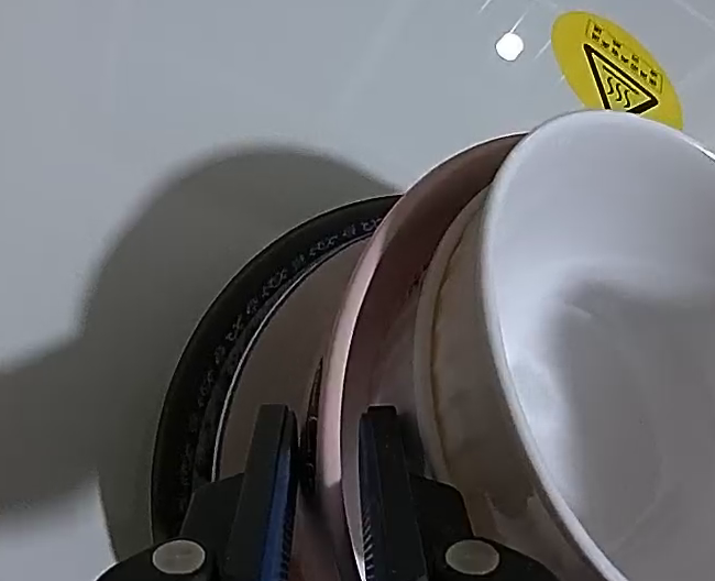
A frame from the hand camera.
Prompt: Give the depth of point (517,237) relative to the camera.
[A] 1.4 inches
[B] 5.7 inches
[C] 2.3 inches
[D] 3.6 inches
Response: [B]

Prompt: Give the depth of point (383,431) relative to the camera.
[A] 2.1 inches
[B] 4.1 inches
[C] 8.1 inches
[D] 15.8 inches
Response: [B]

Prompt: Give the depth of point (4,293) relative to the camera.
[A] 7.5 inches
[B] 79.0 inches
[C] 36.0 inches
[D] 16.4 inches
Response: [A]

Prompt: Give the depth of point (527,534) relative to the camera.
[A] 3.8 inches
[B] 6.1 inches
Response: [A]

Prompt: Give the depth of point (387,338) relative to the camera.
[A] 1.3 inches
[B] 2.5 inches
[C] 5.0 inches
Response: [C]

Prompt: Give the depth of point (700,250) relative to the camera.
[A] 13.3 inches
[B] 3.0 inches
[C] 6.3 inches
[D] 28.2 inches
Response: [C]

